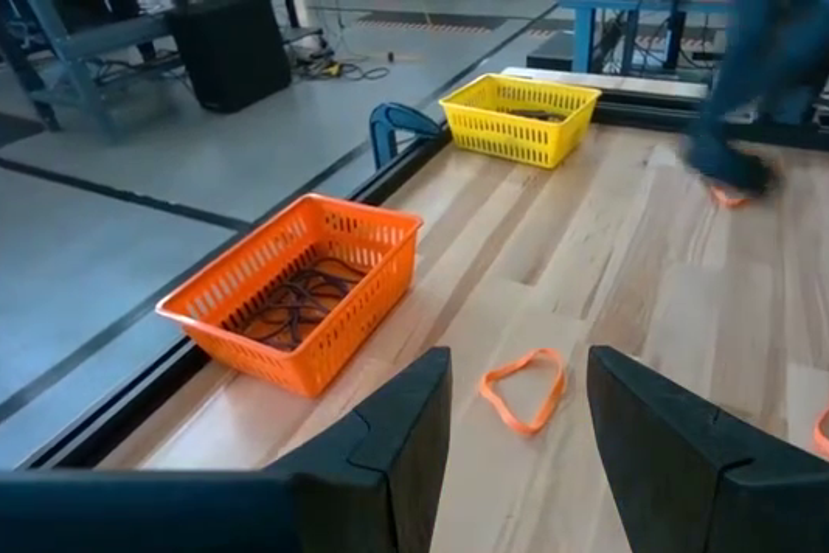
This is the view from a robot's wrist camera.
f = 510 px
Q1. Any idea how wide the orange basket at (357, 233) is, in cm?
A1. 14.9 centimeters.

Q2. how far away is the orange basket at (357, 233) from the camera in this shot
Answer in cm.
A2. 40.1 centimeters.

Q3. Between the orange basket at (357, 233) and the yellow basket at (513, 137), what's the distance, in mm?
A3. 223 millimeters.

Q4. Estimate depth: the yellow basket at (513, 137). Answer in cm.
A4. 53.7 centimeters.

